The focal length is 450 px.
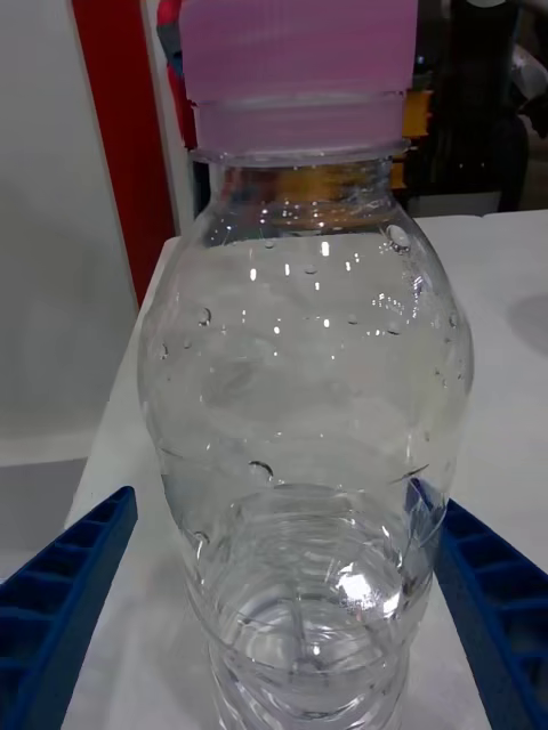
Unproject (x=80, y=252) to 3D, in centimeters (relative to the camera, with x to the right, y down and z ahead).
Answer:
(-37.4, -23.0, 88.6)

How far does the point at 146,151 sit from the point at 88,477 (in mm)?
880

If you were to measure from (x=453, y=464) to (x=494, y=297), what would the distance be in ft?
1.008

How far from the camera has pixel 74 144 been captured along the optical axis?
0.789 metres

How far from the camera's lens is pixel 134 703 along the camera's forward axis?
0.567 feet

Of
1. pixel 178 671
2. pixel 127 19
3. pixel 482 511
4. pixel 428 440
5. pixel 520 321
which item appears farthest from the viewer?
pixel 127 19

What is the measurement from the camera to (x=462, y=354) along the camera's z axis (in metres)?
0.386

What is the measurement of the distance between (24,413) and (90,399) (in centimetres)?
16.5

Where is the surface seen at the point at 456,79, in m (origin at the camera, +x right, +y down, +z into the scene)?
(0.565, -0.877, 1.341)

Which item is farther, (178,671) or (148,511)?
(148,511)

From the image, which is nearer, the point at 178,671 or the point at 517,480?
the point at 178,671

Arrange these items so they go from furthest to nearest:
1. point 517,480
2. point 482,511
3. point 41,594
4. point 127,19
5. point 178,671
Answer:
1. point 127,19
2. point 517,480
3. point 482,511
4. point 178,671
5. point 41,594

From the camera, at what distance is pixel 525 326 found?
44.7 centimetres

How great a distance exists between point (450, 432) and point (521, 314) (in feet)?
0.783

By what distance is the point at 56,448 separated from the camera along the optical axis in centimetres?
108.0

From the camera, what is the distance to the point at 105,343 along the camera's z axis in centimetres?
99.4

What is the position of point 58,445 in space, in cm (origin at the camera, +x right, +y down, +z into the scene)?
(-51.3, 18.8, 108.8)

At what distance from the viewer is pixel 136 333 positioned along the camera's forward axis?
1.527 feet

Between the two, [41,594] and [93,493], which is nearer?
[41,594]

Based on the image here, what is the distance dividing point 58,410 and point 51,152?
0.573 meters

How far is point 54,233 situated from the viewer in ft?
2.827

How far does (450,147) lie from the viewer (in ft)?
4.730

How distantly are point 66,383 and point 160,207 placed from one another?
0.465m
